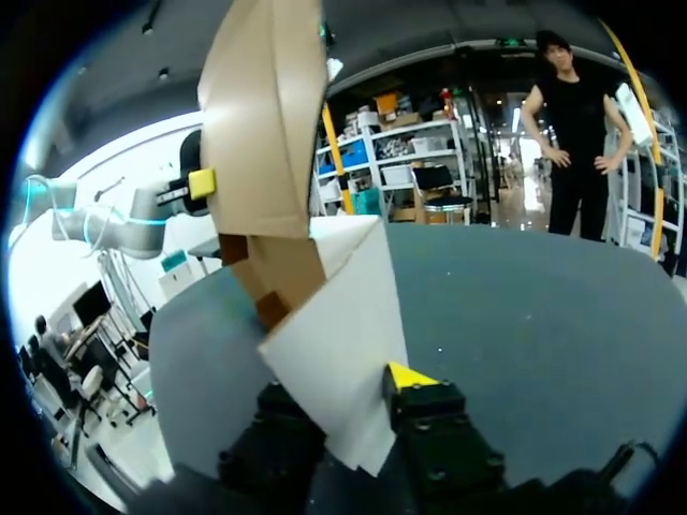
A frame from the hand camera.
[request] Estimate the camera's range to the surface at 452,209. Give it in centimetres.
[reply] It's roughly 133.6cm from the lens.
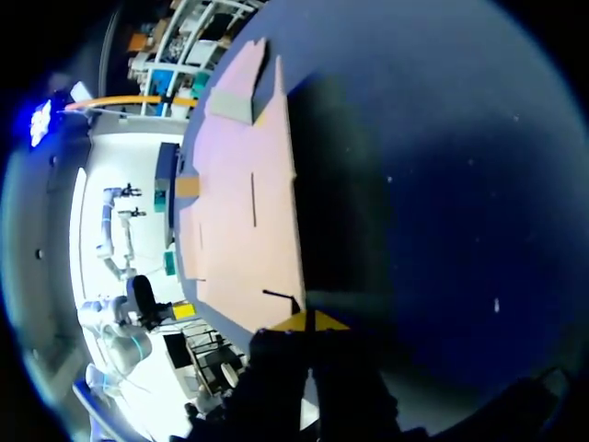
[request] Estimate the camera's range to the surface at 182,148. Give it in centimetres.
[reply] It's roughly 59.6cm from the lens.
